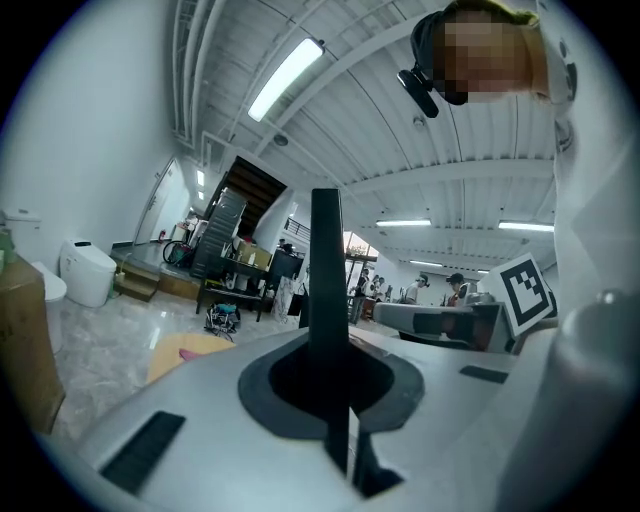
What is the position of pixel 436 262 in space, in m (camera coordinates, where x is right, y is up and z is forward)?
(3.773, -0.221, 4.424)

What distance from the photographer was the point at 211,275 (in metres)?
2.332

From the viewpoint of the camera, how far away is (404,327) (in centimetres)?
12.9

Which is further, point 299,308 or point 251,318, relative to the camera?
point 299,308

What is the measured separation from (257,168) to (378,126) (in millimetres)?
2445

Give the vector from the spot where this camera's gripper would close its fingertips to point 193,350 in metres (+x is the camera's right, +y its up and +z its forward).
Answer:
(-0.668, -0.427, 0.446)

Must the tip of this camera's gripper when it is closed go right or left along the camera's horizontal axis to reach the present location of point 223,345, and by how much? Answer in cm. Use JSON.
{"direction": "left", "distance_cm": 60.0}

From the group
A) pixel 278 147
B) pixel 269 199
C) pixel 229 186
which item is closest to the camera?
pixel 278 147

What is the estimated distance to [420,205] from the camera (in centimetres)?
257.7

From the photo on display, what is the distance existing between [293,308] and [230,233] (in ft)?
5.825

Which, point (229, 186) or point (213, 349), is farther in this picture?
point (229, 186)

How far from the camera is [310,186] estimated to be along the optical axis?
3.159m

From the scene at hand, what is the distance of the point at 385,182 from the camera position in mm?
2193

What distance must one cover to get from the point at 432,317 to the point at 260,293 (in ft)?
10.051

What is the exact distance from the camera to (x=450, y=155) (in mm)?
1363

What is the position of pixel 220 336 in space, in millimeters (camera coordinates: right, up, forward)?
(-1177, -921, 1423)

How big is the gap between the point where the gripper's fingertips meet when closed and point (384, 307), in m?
0.068

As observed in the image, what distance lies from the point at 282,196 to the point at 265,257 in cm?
171.3

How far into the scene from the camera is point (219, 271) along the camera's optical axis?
246.4 cm

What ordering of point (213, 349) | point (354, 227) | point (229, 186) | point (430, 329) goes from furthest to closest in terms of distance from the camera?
point (354, 227) → point (229, 186) → point (213, 349) → point (430, 329)

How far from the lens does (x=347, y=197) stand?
3208 millimetres

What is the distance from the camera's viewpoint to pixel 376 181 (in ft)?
7.567

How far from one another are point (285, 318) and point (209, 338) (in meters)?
1.960

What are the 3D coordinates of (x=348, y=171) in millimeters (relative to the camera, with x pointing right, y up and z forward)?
(426, 1458, 2410)

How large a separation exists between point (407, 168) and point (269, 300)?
3.320 m

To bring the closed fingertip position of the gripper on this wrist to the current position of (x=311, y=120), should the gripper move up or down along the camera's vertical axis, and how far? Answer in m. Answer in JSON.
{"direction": "up", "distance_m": 1.815}

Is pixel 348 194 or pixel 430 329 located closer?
pixel 430 329
